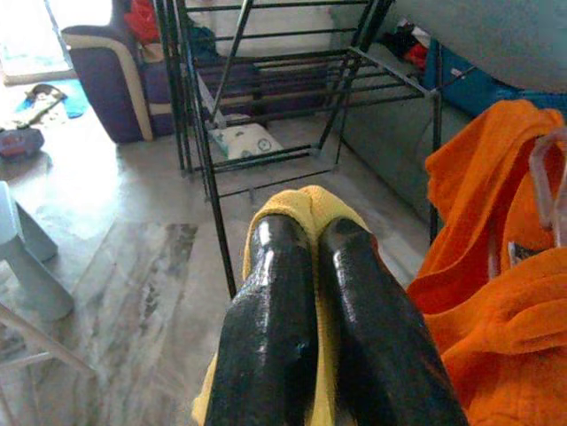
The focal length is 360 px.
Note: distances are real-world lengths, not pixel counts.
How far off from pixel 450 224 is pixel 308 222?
26.9 cm

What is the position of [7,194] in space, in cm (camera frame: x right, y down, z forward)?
(-67.9, -4.3, 87.1)

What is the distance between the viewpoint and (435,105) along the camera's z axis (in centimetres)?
80.1

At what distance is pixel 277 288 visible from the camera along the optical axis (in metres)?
0.062

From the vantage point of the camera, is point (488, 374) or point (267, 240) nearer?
point (267, 240)

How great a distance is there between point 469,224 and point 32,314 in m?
1.026

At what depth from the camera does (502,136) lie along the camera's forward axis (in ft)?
0.972

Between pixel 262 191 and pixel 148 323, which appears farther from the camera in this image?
pixel 262 191

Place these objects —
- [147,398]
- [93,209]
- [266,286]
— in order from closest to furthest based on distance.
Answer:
[266,286] → [147,398] → [93,209]

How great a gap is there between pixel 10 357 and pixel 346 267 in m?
1.034

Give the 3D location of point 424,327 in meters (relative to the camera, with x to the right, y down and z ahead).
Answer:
(0.024, 0.020, 0.060)

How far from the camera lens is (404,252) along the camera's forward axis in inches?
43.49

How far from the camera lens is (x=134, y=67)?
1.306 meters

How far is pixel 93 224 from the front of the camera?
1.143 meters

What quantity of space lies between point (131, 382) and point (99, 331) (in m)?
0.164

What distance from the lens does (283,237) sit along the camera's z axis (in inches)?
2.93

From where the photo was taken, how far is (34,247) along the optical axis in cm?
97.3

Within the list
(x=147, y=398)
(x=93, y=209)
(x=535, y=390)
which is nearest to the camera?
(x=535, y=390)

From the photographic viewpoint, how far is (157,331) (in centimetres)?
88.3

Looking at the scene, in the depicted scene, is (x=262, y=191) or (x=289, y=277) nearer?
(x=289, y=277)

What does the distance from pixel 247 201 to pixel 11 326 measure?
2.491ft

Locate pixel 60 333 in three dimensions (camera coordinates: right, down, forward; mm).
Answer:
(-552, 296, 874)

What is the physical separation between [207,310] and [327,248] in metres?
0.911
